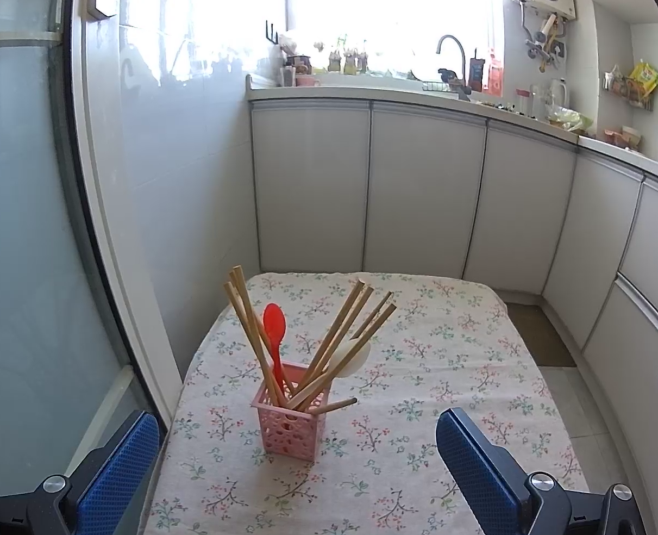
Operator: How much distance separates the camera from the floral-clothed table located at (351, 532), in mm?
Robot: Somewhere near 285mm.
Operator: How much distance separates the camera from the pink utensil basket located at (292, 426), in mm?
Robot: Somewhere near 339mm.
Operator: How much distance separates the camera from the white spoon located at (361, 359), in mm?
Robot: Somewhere near 358mm.
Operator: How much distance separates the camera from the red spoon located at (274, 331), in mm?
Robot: Somewhere near 380mm.
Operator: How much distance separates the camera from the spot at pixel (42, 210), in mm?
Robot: Somewhere near 204mm.
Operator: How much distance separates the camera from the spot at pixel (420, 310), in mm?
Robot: Somewhere near 681mm.
